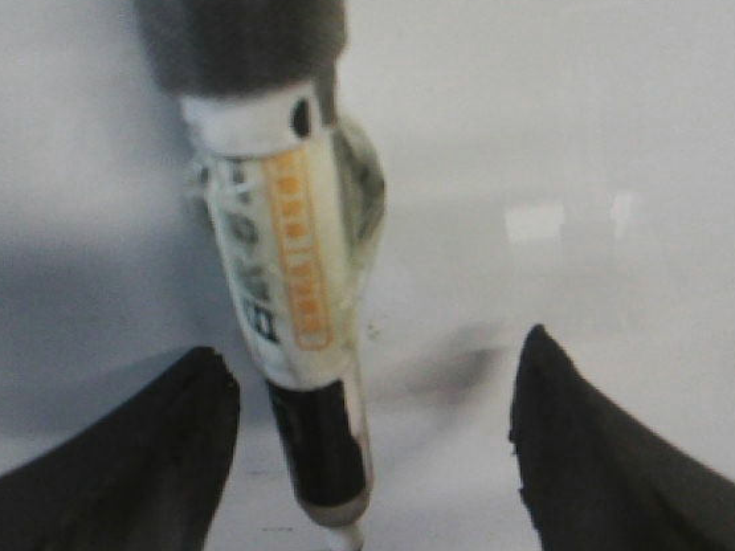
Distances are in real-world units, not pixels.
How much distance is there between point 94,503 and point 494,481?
12.0cm

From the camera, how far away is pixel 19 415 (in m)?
0.13

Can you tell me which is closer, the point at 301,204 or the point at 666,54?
the point at 301,204

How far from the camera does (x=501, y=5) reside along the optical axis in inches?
3.83

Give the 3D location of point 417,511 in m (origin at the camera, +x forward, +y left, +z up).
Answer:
(0.175, -0.013, -0.062)

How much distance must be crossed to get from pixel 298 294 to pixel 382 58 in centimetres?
4.0

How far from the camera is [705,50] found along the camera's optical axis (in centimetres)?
10.6

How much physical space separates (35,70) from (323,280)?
0.05 meters

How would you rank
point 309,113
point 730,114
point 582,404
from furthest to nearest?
point 730,114, point 582,404, point 309,113

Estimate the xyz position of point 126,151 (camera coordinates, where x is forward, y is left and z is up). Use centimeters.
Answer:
(10.0, 3.7, 1.9)

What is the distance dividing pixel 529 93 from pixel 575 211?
0.087 ft

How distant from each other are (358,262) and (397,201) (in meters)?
0.02

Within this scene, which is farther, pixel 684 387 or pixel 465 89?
pixel 684 387

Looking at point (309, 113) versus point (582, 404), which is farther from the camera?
point (582, 404)

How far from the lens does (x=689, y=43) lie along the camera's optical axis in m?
0.10

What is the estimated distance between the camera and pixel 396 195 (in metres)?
0.11

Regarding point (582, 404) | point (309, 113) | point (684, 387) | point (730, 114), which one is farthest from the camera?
point (684, 387)

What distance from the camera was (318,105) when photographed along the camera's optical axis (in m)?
0.07

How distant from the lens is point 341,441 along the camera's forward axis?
0.10 meters

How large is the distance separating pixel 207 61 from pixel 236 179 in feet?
0.05

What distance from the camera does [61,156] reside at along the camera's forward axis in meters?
0.10

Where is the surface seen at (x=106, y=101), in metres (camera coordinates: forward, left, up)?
(0.095, 0.038, 0.026)

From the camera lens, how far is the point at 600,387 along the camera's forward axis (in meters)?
0.15
